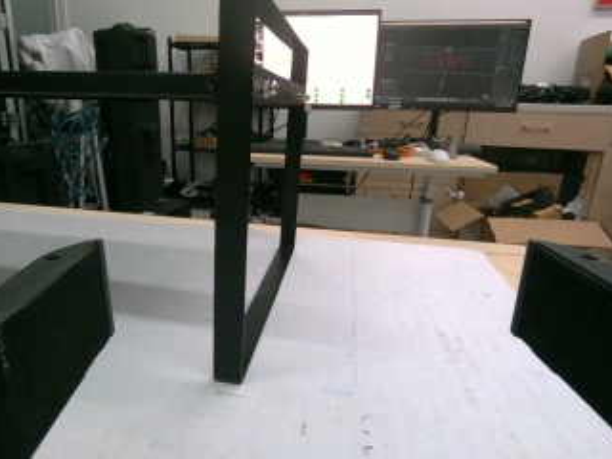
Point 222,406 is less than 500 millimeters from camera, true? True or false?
true
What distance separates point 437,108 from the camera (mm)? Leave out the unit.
1606
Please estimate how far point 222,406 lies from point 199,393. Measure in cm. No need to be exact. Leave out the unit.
2
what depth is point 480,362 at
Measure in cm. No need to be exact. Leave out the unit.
27
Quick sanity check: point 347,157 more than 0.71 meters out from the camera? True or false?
true
